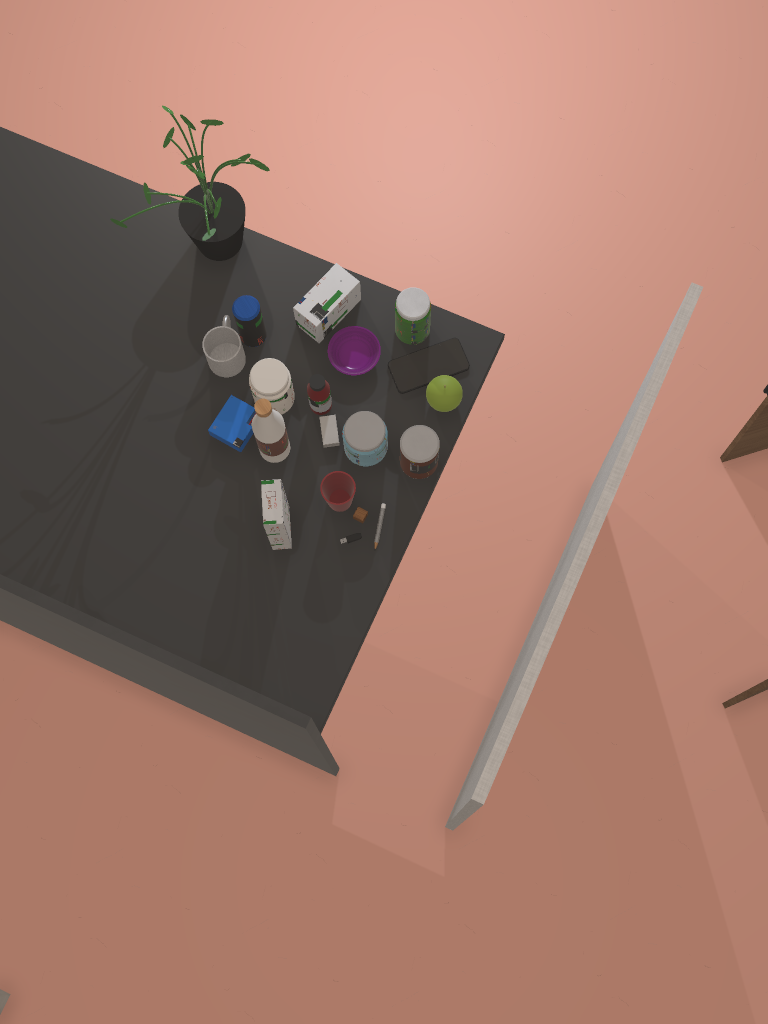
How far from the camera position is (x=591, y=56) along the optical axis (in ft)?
11.54

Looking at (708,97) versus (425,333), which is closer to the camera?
(425,333)

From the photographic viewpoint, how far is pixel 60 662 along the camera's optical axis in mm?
3084

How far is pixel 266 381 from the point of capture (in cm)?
242.1

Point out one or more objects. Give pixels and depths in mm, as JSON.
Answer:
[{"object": "mug", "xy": [224, 350], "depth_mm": 2560}, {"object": "jar", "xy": [365, 438], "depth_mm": 2409}]

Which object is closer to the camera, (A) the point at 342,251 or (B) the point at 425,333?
(B) the point at 425,333

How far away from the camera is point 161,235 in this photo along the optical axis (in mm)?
2634

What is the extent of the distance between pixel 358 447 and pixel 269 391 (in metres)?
0.20

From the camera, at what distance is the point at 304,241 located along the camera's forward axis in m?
3.38

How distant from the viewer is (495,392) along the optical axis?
325.7 centimetres

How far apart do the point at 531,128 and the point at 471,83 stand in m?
0.21

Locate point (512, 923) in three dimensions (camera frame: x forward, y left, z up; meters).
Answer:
(2.911, -0.290, -0.927)

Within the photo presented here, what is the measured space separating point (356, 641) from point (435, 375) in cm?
54.7

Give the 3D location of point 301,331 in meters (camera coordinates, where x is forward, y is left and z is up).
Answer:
(2.573, 0.164, 0.360)

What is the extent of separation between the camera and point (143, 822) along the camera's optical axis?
2.98m

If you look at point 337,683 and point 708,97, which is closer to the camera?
point 337,683

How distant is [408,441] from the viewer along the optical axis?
239.2cm

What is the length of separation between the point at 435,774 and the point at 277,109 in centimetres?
180.9
